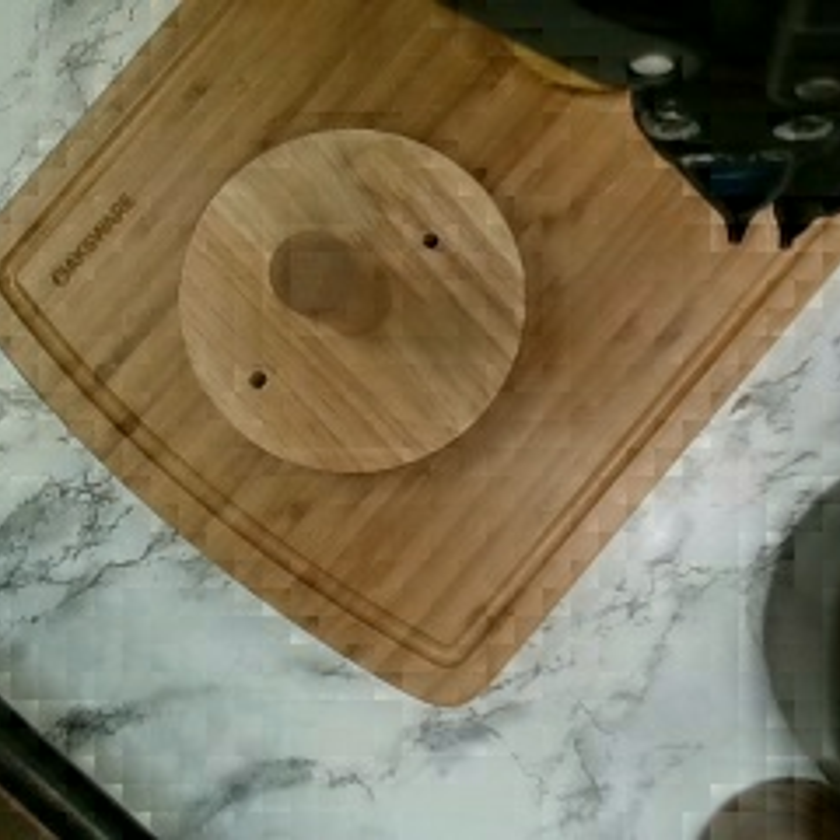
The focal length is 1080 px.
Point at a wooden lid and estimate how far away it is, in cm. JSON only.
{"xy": [351, 285], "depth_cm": 38.4}
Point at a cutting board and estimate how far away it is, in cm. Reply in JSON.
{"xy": [418, 554], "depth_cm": 46.2}
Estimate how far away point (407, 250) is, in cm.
44.6
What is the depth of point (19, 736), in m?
0.40
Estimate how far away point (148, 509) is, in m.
0.48
